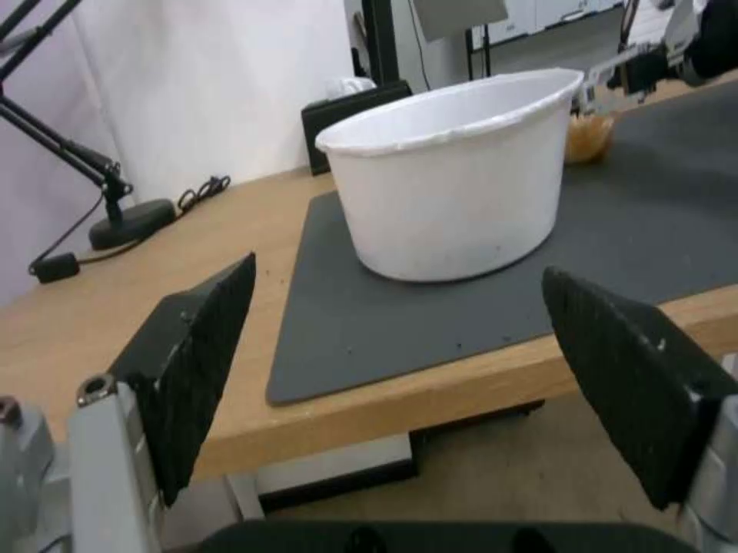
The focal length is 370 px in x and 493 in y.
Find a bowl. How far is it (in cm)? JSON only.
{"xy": [453, 192], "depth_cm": 26.0}
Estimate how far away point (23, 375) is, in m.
0.343
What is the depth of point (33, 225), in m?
0.819
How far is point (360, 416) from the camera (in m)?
0.235
